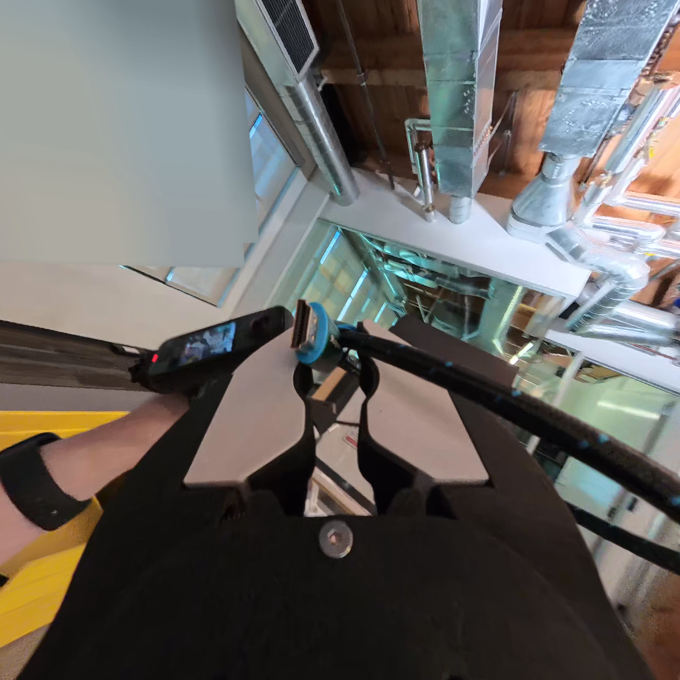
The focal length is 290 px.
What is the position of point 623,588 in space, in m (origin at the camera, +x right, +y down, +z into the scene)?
(3.174, 2.778, 3.194)

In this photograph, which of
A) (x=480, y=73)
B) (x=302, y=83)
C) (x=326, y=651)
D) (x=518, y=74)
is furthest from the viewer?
(x=302, y=83)

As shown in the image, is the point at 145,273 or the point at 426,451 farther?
the point at 145,273

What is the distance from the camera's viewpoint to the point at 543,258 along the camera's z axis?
101.83 inches

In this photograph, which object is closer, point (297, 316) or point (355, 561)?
point (355, 561)

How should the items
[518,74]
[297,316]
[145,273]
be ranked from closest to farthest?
[297,316] < [518,74] < [145,273]

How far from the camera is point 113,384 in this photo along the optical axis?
2130 millimetres

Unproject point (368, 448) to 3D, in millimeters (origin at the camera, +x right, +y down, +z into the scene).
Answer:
(7, 27, 72)

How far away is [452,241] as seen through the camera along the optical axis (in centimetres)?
295.4

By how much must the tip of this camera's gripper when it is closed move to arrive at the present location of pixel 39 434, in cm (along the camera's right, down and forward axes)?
(-22.4, 7.8, 6.9)

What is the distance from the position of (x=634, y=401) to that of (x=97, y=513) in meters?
4.962

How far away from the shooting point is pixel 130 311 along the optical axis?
270.8cm

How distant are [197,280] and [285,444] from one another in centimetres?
356.1

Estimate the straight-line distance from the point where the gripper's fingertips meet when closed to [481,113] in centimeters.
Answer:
244.6

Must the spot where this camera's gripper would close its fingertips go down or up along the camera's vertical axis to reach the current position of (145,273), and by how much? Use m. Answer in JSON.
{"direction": "up", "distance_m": 0.621}

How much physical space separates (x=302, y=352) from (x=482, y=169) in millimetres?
2958

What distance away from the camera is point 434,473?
0.065 meters

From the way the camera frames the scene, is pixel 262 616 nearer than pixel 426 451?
Yes

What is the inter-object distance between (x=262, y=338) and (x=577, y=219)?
9.523ft

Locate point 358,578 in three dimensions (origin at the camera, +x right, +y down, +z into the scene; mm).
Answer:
(3, 38, 45)

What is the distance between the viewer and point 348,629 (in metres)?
0.041

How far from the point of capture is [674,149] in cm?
203.8

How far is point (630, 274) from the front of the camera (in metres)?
2.176

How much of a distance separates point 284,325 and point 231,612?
17.0 cm

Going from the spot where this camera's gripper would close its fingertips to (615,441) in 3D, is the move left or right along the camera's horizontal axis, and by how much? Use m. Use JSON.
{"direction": "right", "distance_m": 0.054}

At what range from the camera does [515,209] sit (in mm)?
2482

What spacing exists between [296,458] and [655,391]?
4865 millimetres
